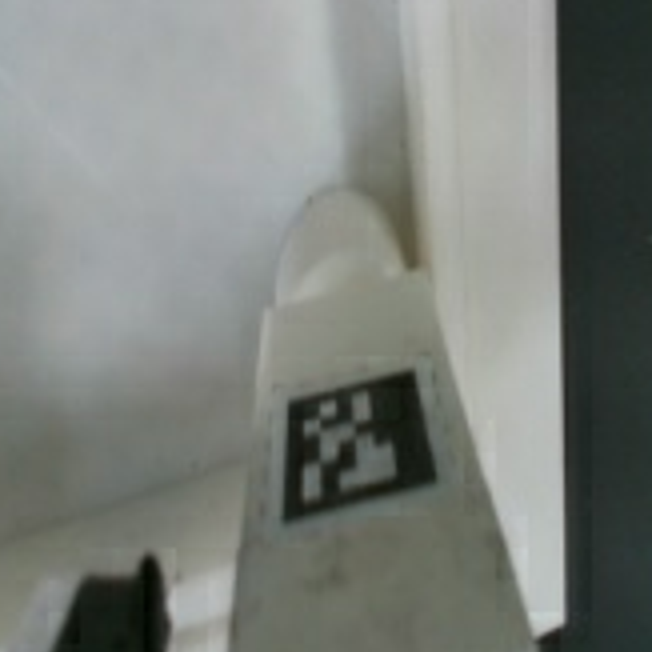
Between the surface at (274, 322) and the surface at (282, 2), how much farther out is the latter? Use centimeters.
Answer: 2.4 centimeters
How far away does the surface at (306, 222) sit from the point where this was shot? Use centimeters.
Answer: 14.7 centimeters
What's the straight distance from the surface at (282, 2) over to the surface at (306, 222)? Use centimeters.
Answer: 2.8 centimeters
